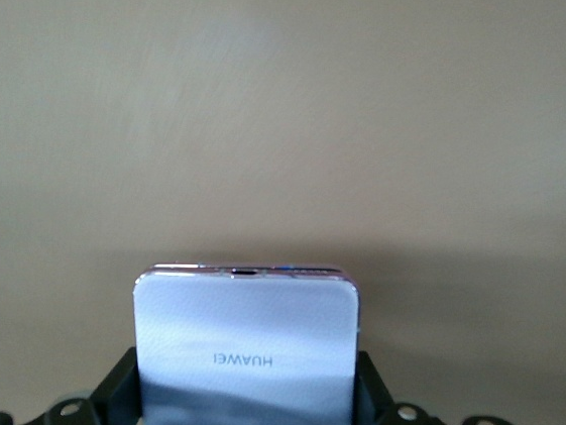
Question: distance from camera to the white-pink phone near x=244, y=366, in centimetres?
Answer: Around 12.9 cm.

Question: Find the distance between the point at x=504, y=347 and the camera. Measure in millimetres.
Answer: 187 mm or so.

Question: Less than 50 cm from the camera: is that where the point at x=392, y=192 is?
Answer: Yes.

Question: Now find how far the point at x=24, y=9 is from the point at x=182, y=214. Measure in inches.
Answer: Straight line: 4.7 in.

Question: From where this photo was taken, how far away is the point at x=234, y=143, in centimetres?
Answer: Maybe 18.3 cm.

